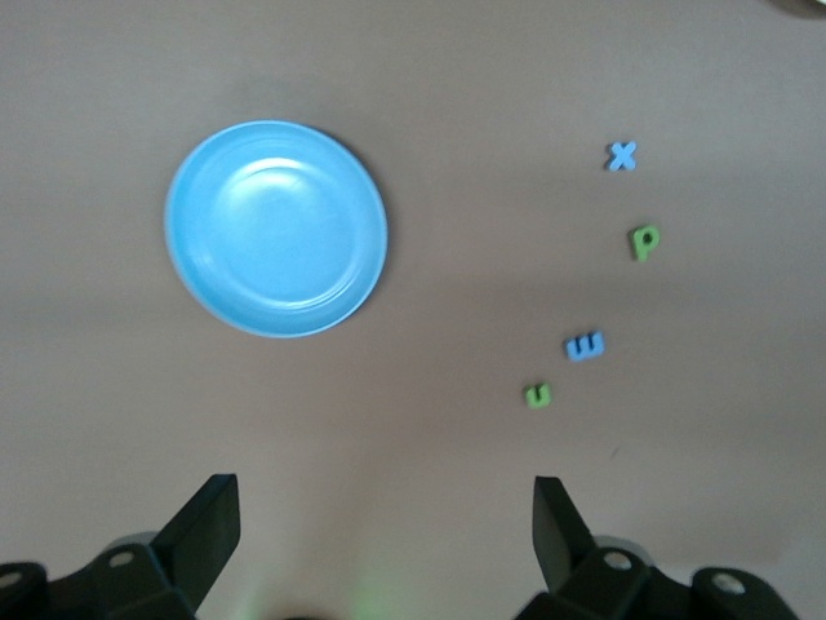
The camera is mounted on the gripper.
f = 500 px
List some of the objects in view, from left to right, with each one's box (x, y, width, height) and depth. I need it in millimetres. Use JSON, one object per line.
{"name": "blue plate", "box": [165, 121, 222, 216], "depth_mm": 476}
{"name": "blue letter w", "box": [565, 331, 40, 31], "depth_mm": 525}
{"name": "blue letter x", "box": [608, 142, 28, 30], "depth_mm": 463}

